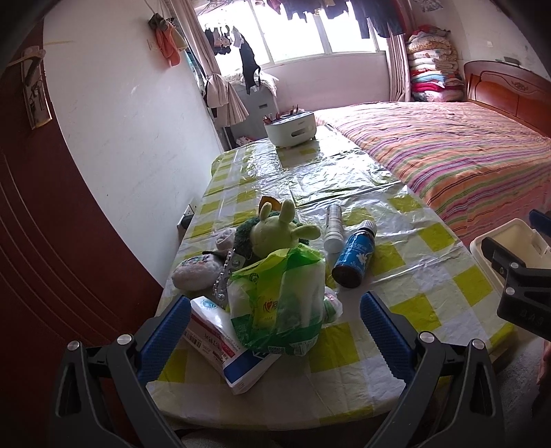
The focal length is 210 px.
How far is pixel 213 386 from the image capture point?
204 millimetres

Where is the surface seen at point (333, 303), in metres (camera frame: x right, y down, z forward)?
(0.058, 0.069, 0.197)

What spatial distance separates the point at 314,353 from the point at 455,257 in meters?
0.252

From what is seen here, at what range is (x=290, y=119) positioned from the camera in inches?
29.38

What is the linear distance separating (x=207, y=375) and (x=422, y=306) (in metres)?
0.287

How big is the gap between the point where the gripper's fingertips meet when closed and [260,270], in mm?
93

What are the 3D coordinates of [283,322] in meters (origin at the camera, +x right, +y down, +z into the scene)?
(0.007, 0.074, 0.166)

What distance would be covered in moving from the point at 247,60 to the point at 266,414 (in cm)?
222.2

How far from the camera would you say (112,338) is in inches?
9.64

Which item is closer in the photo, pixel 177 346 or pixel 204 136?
pixel 177 346

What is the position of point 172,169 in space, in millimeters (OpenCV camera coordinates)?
(-465, -290, 841)

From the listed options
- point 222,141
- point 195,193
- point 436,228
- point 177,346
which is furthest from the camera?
point 222,141

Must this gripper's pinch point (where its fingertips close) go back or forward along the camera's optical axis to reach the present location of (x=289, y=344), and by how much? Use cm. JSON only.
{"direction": "forward", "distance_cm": 2.8}

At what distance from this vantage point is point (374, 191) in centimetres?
42.2

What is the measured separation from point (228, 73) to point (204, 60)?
520mm

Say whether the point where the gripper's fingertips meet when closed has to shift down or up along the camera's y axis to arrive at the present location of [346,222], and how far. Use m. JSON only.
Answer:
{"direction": "up", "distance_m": 0.055}

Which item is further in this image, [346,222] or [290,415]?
[346,222]

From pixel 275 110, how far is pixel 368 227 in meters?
2.088

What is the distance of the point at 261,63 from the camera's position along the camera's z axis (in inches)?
78.52

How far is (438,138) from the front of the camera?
0.557 m

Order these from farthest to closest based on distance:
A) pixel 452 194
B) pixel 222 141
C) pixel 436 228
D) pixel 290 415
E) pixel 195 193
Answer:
pixel 222 141
pixel 195 193
pixel 452 194
pixel 436 228
pixel 290 415

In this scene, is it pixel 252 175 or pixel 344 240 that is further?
pixel 252 175

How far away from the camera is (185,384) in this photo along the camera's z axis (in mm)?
209

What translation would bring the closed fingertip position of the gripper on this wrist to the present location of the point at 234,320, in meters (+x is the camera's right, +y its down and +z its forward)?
(-0.047, 0.063, 0.091)

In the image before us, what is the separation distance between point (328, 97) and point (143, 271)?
9.330 feet

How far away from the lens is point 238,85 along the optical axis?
1689mm

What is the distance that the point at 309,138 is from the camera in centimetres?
80.6
